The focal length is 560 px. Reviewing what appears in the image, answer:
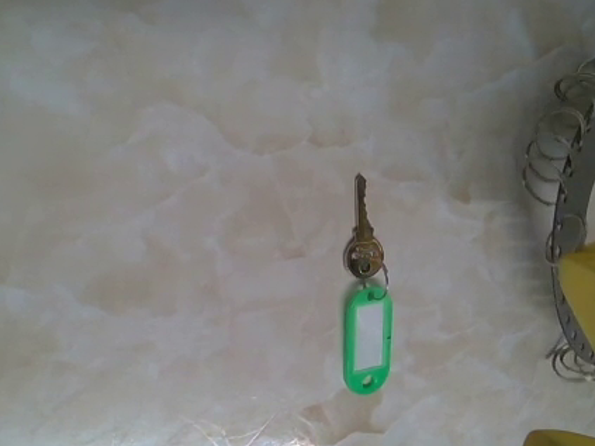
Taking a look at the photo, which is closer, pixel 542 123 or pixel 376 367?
pixel 376 367

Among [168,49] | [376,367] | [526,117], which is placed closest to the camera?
[168,49]

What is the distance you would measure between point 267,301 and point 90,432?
8.1 centimetres

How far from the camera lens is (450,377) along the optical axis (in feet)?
0.877

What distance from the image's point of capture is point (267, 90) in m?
0.207

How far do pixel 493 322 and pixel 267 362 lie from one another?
121mm

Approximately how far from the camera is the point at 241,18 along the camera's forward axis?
0.199 metres

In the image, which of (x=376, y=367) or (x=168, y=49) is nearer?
(x=168, y=49)

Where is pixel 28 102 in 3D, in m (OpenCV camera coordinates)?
(-0.085, -0.038, 0.168)

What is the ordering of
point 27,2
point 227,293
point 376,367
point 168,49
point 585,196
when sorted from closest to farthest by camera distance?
point 27,2 < point 168,49 < point 227,293 < point 376,367 < point 585,196

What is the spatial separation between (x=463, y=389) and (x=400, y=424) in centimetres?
3.8

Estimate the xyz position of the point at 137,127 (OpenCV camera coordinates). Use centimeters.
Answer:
(-5.5, -3.3, 18.5)

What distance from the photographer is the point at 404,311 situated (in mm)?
249

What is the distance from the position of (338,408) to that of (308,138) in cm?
11.5

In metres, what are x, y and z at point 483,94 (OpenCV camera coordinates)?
(0.081, -0.056, 0.256)

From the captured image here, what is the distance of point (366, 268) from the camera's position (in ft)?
0.773

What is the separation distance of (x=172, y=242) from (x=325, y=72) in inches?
3.45

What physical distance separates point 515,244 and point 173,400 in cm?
17.8

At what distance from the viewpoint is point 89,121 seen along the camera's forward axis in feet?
0.583

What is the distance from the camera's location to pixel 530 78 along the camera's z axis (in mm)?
269

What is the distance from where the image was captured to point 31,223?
17.2 cm

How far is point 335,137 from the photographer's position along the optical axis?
0.223m

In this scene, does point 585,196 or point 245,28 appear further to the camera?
point 585,196
